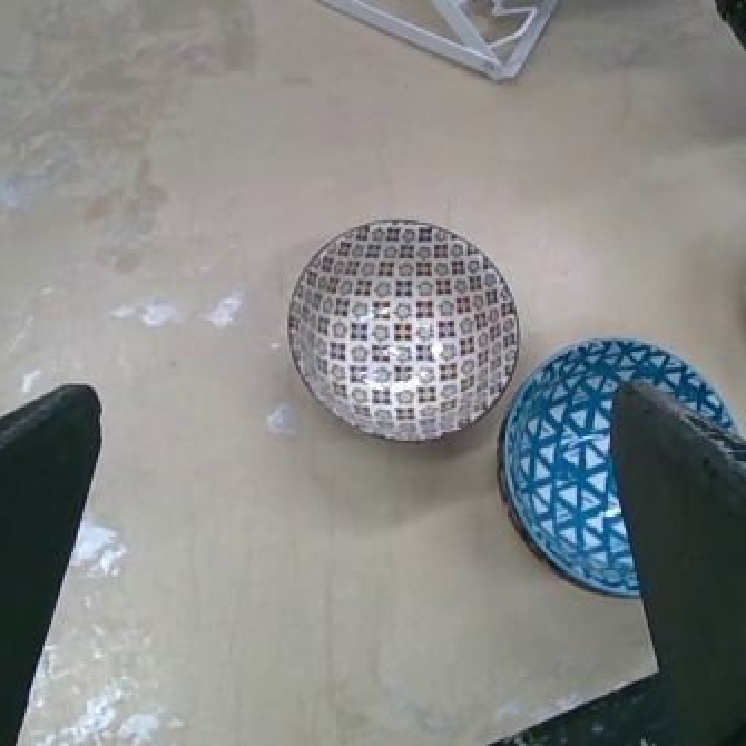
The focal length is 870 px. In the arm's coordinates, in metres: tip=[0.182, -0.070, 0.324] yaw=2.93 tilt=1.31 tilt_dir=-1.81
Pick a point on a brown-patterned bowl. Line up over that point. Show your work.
Brown-patterned bowl: pixel (404, 328)
Going straight down, the gripper lands at: (305, 597)
Offset right in the image: about 0.048 m
Offset up in the image: about 0.138 m
Image right, in the arm's axes = (cos(yaw), sin(yaw)) = (cos(2.93), sin(2.93)) = (-0.978, 0.210)
Image up, in the arm's axes = (-sin(yaw), cos(yaw)) = (-0.210, -0.978)
Move = offset right * image right + offset up * image up = 0.048 * (-0.978, 0.210) + 0.138 * (-0.210, -0.978) = (-0.076, -0.125) m
Target = tip + move = (0.182, -0.070) + (-0.076, -0.125) = (0.106, -0.195) m
Length of the move = sqrt((-0.076)^2 + (-0.125)^2) = 0.146 m
Lined up already (within 0.02 m)? 0.146 >= 0.02, so no
